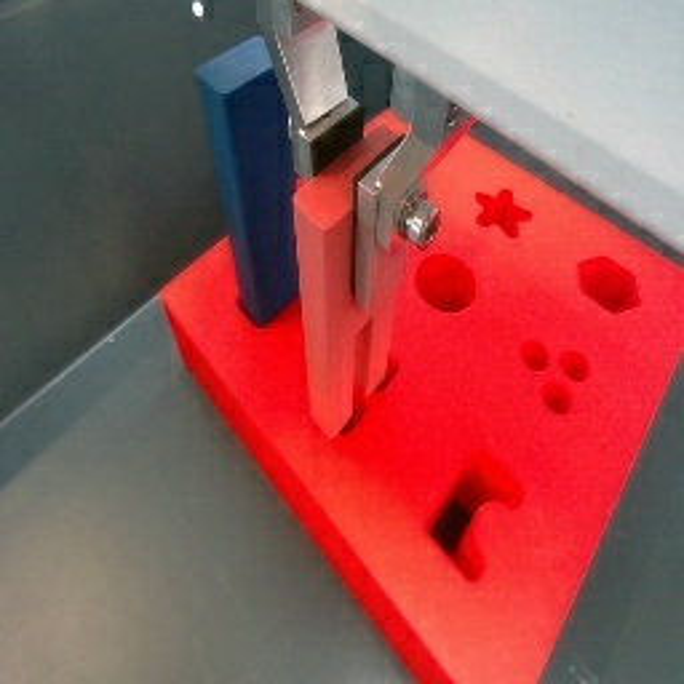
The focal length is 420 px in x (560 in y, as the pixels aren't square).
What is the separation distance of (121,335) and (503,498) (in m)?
0.252

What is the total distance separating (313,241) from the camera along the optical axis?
127 mm

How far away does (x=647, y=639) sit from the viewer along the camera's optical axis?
7.88 inches

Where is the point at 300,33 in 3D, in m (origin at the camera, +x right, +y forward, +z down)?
(-0.010, 0.117, -0.066)

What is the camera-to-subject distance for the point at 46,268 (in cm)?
25.1

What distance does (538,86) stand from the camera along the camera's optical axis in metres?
0.065

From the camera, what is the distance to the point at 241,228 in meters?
0.189

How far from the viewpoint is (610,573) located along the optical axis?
214 mm

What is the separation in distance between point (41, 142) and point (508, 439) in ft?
0.909

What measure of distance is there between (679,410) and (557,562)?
6.25 inches

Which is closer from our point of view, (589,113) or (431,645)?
(589,113)

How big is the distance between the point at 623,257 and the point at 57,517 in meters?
0.348

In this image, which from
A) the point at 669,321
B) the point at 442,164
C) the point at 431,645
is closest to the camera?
the point at 431,645

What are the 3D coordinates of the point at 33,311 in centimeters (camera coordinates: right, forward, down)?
(-18.4, 25.2, -1.4)

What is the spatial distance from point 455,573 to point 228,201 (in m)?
0.153

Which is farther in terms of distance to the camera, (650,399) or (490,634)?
(650,399)

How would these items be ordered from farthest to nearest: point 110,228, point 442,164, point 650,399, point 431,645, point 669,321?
point 442,164 → point 110,228 → point 669,321 → point 650,399 → point 431,645

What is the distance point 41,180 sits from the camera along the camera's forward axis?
238 mm

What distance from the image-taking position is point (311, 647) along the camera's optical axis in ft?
0.652

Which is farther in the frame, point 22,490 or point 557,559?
point 22,490

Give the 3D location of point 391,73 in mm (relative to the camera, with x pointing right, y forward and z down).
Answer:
(57, 416, -202)

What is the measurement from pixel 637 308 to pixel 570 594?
0.448 ft

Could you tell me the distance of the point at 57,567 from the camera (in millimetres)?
216
